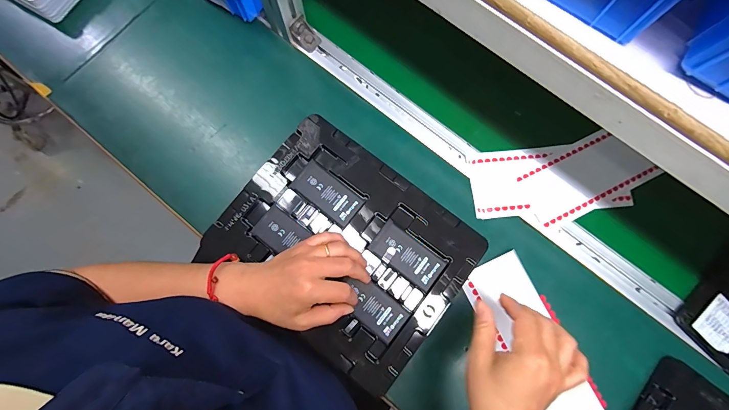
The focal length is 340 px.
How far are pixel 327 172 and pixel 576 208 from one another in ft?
1.135

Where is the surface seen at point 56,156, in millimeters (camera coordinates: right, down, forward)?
(-1148, -182, 1273)

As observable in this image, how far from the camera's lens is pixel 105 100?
20.05 inches

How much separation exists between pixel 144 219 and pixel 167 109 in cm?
121.1

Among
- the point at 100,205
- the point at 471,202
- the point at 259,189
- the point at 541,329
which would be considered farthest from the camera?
the point at 100,205

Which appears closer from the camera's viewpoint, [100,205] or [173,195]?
[173,195]

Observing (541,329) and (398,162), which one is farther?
(398,162)

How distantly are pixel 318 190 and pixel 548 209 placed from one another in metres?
0.315

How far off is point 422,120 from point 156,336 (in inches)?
16.30

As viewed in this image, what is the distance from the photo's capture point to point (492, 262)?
45.0 cm

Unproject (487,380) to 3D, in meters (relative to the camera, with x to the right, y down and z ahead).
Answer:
(0.107, 0.153, 0.297)

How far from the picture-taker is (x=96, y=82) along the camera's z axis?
1.691 ft

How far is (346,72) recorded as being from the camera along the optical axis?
523 millimetres

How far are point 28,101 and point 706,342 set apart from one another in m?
1.846

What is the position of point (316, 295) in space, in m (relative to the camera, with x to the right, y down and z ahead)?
(-0.048, 0.089, 0.336)

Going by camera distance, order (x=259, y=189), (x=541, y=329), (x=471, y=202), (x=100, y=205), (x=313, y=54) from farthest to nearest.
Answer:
(x=100, y=205), (x=313, y=54), (x=471, y=202), (x=259, y=189), (x=541, y=329)

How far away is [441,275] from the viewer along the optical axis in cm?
39.9

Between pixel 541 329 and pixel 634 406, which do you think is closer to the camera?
pixel 541 329

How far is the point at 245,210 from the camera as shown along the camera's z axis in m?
0.414

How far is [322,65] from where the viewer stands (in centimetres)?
52.5

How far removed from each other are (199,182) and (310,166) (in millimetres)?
174

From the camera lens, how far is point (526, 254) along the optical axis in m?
0.460

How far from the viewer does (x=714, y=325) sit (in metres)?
0.427
